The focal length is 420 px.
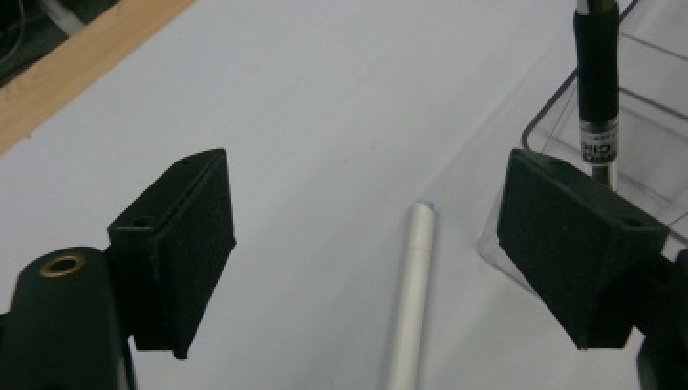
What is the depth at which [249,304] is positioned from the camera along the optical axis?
226 mm

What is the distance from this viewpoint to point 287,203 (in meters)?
0.250

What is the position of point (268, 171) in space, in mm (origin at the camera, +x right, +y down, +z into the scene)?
(-48, -15, 263)

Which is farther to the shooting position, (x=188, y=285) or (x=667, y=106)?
(x=667, y=106)

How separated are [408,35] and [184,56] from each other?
17.3 cm

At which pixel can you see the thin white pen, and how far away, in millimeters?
(408, 310), 208 millimeters

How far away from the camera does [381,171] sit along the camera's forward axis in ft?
0.823

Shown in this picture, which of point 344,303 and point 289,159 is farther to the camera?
point 289,159

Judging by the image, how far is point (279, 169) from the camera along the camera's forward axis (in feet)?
0.861

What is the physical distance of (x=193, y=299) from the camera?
0.083 m

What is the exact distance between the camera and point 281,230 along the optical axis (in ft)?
0.798

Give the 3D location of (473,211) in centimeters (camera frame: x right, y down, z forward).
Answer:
(7.2, 0.9, 23.1)

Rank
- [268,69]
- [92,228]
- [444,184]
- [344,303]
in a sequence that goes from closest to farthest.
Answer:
[344,303] → [444,184] → [92,228] → [268,69]

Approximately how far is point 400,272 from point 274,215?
82 millimetres

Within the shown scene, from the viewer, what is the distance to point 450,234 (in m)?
0.228

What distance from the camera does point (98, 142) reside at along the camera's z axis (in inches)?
11.61

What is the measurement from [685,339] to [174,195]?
0.090 metres

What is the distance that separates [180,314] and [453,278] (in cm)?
16.6
